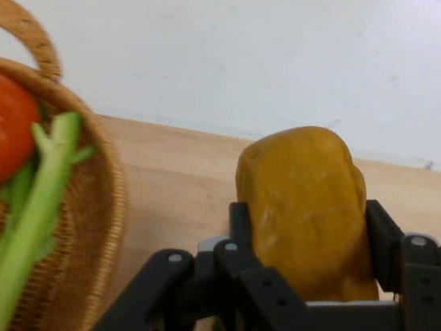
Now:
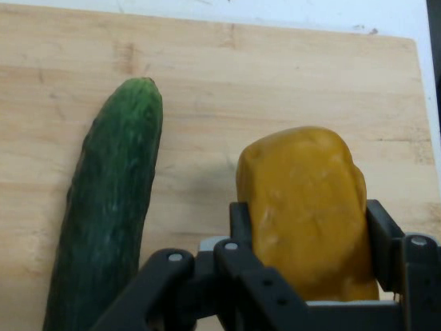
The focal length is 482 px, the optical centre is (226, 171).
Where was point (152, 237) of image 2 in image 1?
hidden
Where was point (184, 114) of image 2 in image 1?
hidden
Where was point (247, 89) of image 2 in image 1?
hidden
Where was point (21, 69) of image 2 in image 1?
[187, 177]
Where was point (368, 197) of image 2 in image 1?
hidden
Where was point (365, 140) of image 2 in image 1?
hidden
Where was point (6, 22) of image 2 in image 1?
[178, 142]
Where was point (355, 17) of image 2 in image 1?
[416, 151]
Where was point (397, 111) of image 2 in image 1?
out of view
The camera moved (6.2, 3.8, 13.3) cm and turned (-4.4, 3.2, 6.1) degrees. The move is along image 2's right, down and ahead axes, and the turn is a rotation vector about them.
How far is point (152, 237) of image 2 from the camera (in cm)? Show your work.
Same point in image 1: hidden, so can't triangulate
Depth ≈ 26.0 cm
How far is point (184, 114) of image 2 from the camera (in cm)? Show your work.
Same point in image 1: hidden, so can't triangulate
Depth ≈ 29.1 cm
